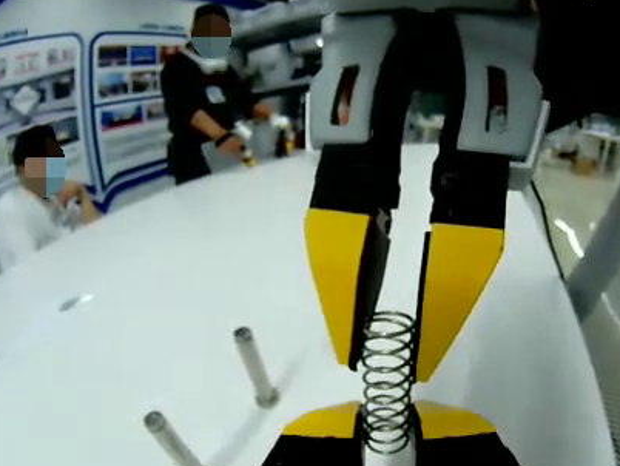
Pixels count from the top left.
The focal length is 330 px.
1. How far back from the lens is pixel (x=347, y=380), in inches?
8.1 inches
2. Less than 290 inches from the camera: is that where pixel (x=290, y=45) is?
Yes
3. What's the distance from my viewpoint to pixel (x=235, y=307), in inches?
12.6 inches
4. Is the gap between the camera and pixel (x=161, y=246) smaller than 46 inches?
Yes
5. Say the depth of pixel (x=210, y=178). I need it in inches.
49.1 inches
